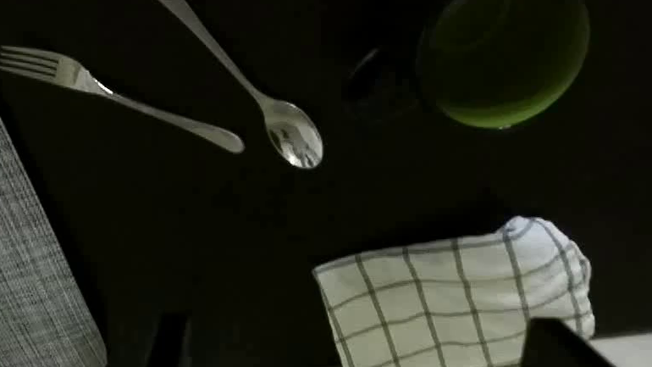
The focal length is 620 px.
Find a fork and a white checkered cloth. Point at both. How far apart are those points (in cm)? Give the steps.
Fork: pixel (46, 66), depth ≈ 44.1 cm
White checkered cloth: pixel (433, 303), depth ≈ 52.6 cm
Offset across the image ≈ 34.8 cm
Depth offset = 52.6 - 44.1 = 8.5 cm
Distance = √(offset across the image² + depth offset²) = √(34.8² + 8.5²) = 35.8 cm
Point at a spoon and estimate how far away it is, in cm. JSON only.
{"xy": [290, 130], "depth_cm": 45.0}
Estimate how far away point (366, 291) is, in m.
0.53
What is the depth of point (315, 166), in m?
0.48
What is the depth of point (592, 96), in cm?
43.3
